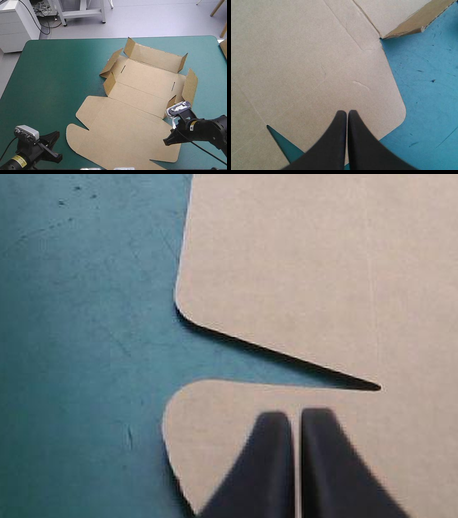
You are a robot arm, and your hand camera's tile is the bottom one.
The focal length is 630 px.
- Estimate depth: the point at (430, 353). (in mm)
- 302mm
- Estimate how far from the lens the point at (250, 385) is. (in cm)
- 28.9cm
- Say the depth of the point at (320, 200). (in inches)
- 14.0in
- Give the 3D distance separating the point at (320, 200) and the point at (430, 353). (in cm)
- 11.2cm
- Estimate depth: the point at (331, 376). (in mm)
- 294mm
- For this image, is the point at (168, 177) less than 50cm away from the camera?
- Yep
